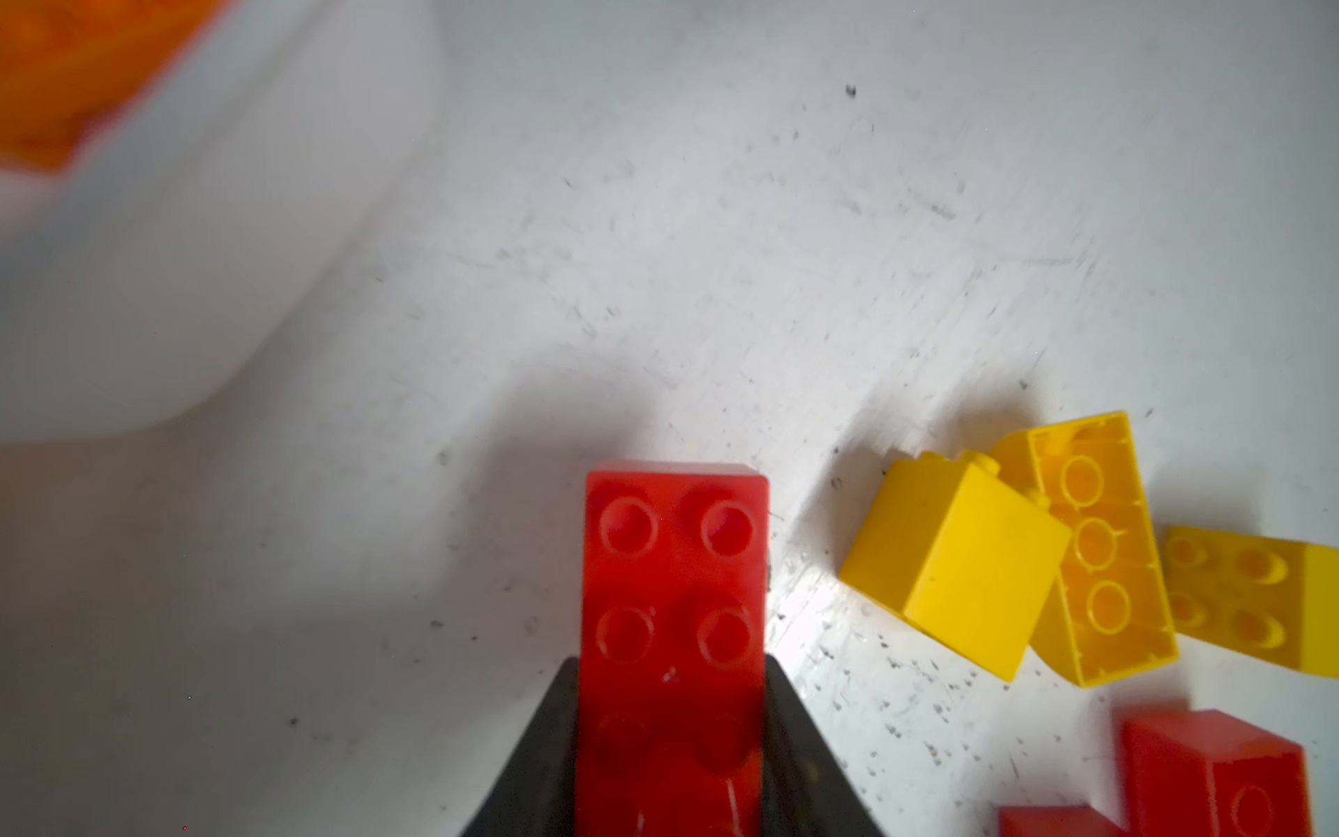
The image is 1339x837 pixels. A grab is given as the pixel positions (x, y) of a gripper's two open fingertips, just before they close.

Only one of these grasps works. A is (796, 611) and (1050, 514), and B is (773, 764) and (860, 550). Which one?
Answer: A

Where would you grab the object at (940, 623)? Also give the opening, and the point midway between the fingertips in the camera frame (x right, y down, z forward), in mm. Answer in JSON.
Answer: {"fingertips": [[851, 677], [995, 424]], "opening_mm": 81, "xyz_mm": [74, 37, 135]}

